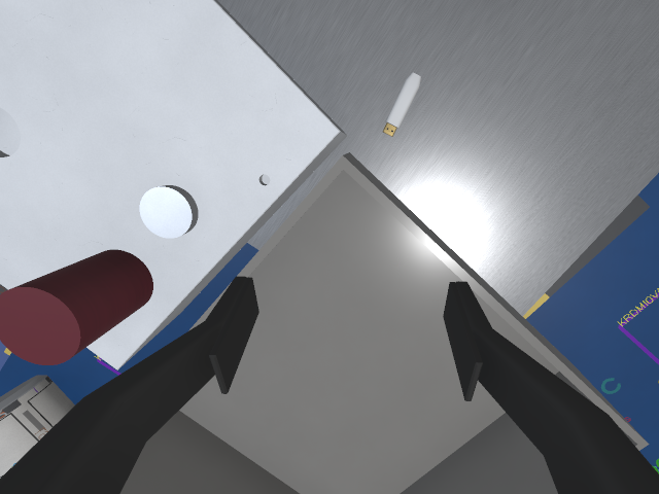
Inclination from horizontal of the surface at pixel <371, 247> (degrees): 0
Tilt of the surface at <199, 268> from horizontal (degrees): 0
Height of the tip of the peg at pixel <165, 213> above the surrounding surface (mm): 7
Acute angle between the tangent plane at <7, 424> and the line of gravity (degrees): 41
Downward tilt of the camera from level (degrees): 73
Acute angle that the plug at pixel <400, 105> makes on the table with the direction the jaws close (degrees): 65
